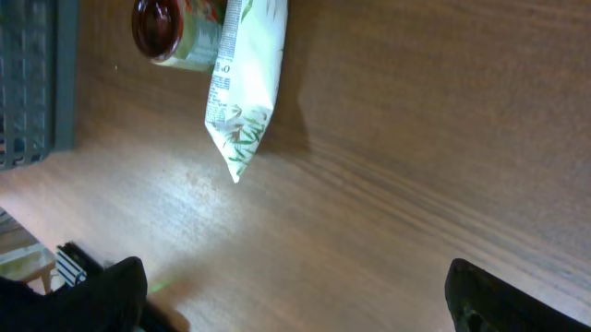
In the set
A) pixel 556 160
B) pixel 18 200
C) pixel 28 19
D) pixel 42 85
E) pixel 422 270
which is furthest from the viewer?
pixel 18 200

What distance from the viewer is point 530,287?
22.6cm

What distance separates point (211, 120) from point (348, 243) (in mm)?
177

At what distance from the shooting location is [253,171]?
1.088 feet

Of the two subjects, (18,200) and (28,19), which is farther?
(18,200)

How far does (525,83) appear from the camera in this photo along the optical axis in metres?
0.21

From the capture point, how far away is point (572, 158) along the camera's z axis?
7.96 inches

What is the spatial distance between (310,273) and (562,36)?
0.927 feet

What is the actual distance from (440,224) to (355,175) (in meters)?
0.08

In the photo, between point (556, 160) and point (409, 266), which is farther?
point (409, 266)

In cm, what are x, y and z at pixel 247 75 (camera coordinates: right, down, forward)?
(-4.0, -8.1, 26.8)

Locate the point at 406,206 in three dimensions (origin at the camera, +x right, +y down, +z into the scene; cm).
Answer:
(9.9, 3.6, 26.0)

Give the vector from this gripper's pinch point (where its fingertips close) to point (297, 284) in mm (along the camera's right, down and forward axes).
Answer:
(6, 96, 233)

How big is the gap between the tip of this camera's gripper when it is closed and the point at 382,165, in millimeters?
190

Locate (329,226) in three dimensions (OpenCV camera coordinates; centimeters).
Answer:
(3.6, 6.1, 29.9)

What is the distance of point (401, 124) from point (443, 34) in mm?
73

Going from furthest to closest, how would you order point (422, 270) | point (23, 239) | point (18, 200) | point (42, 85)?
point (23, 239) > point (18, 200) > point (42, 85) > point (422, 270)

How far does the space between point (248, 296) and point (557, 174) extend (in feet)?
1.07

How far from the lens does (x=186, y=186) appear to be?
38.7cm

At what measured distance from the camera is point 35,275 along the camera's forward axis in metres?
1.85

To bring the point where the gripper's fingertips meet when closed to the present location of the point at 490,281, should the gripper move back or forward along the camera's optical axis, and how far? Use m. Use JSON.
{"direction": "back", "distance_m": 0.019}

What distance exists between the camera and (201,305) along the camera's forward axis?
0.41 metres

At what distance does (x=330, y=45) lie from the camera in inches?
10.58

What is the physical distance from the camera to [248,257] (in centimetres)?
35.6

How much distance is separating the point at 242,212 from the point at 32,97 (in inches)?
13.66

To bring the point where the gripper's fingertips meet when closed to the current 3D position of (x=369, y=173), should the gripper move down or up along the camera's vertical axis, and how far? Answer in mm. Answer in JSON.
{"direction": "up", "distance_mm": 27}

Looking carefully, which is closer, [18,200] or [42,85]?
[42,85]
